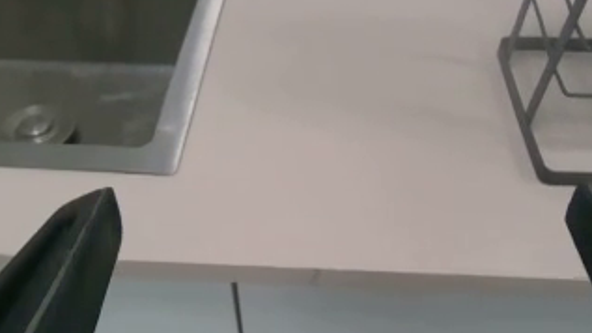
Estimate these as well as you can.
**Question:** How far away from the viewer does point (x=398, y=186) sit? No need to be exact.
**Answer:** 0.39 m.

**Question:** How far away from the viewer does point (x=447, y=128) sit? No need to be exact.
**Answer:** 0.43 m.

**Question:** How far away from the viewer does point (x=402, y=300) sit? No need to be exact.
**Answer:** 0.38 m.

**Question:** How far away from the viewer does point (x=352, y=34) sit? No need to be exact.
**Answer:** 0.51 m.

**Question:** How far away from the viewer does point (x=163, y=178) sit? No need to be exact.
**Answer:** 0.39 m.

